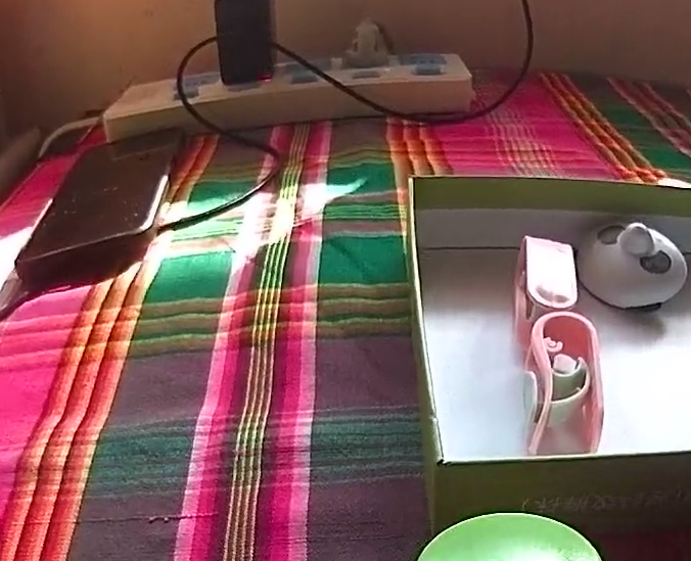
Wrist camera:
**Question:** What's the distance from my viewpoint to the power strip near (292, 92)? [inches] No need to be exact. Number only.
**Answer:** 16

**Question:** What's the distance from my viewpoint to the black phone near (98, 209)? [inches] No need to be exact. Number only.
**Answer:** 12

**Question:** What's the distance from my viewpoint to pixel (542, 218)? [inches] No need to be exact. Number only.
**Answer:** 10

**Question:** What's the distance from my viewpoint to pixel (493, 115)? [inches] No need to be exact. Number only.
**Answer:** 16

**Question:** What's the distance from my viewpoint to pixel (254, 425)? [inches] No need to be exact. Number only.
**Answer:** 8

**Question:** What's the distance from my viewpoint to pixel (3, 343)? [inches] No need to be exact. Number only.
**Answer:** 10

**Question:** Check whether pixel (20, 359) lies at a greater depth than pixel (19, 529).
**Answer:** yes

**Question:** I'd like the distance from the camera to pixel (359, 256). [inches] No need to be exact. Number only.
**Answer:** 11

